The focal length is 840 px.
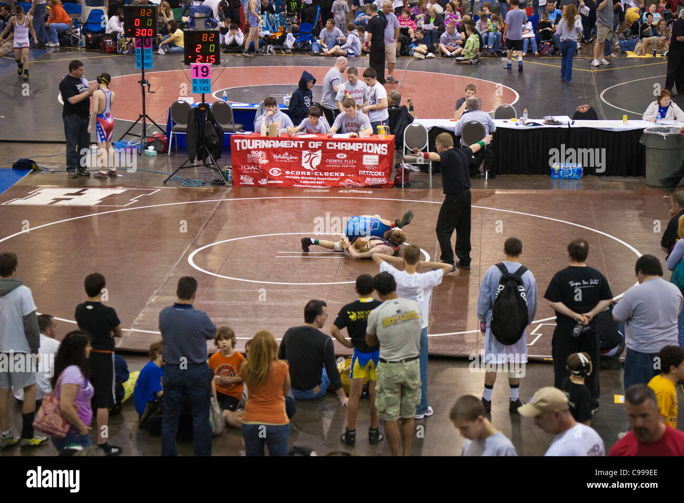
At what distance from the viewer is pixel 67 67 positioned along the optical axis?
24.6 m

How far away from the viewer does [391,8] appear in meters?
22.5

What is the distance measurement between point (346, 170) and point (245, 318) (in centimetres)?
606

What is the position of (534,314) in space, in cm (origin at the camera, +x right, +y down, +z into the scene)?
(181, 59, 794)

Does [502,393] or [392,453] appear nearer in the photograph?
[392,453]

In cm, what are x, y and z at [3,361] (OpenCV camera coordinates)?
(-297, 97, 739)

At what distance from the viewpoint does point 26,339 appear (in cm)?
744

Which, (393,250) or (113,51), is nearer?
(393,250)

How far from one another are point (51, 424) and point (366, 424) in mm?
2849

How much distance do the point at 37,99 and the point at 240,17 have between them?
849 cm

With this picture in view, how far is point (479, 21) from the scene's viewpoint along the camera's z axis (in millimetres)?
26328

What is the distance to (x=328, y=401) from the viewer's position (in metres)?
8.39

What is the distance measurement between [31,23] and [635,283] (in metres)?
21.7

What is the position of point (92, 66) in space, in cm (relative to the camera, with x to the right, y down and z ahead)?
(-745, -554, 2517)

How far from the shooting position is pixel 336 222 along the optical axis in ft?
44.1

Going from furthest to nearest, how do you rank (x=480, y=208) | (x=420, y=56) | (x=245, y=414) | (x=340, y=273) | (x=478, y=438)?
(x=420, y=56) → (x=480, y=208) → (x=340, y=273) → (x=245, y=414) → (x=478, y=438)

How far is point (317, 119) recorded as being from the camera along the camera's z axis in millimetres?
15727

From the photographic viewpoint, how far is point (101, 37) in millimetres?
26859

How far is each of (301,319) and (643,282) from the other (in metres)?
4.24

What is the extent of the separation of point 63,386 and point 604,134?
12402mm

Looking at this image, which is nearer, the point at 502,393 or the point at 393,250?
the point at 502,393

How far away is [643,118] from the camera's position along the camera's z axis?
1672cm

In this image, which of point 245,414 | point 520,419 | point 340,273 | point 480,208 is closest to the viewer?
point 245,414
